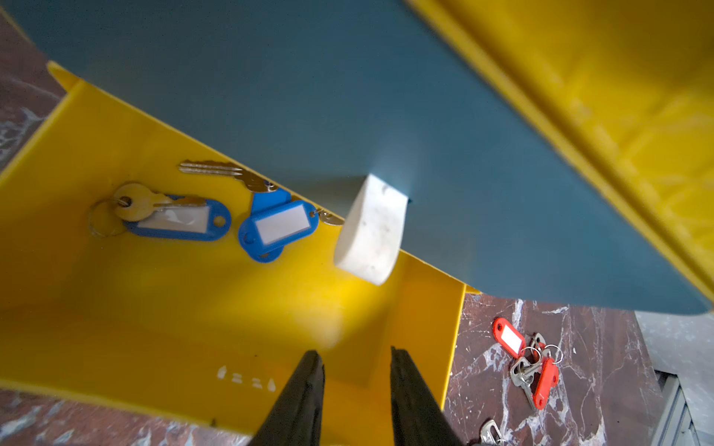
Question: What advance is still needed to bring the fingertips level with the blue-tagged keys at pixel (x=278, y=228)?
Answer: 7.2 cm

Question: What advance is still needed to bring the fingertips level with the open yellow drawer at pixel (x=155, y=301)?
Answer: 3.3 cm

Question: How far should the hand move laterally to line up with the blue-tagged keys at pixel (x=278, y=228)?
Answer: 4.7 cm left

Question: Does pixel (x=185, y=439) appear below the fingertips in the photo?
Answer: yes

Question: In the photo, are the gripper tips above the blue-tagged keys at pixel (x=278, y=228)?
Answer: no

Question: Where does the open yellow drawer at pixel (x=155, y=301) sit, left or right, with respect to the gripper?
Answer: left

